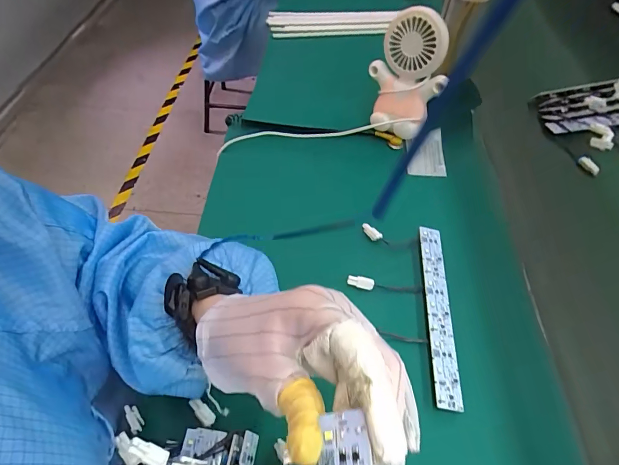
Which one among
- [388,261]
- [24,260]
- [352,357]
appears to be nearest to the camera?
[352,357]

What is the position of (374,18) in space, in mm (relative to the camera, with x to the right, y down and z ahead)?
(147, -486, 860)

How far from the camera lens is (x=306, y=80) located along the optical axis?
1089 mm

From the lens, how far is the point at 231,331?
212 mm

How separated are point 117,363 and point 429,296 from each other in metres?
0.292

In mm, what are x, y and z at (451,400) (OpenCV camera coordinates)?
(122, 144, 325)

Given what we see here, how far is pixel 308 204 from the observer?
0.663 meters

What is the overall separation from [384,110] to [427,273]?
26.5cm

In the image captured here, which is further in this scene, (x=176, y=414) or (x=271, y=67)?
(x=271, y=67)

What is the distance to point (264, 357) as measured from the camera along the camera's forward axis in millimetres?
189

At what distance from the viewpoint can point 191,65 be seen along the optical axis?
2.298 metres

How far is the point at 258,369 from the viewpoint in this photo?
0.618ft

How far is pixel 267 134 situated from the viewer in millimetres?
541

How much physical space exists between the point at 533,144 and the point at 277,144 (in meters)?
0.393

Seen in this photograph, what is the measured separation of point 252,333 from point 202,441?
5.62 inches

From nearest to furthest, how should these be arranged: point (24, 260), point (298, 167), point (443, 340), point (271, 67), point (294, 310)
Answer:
1. point (294, 310)
2. point (24, 260)
3. point (443, 340)
4. point (298, 167)
5. point (271, 67)

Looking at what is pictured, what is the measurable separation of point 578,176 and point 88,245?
606 mm

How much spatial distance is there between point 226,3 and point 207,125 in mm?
552

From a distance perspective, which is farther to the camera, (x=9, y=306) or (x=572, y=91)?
(x=572, y=91)

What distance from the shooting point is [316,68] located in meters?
1.014

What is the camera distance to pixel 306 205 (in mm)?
665

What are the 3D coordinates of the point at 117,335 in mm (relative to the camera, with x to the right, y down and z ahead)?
(-156, 83, 307)

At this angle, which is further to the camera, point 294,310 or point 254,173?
point 254,173
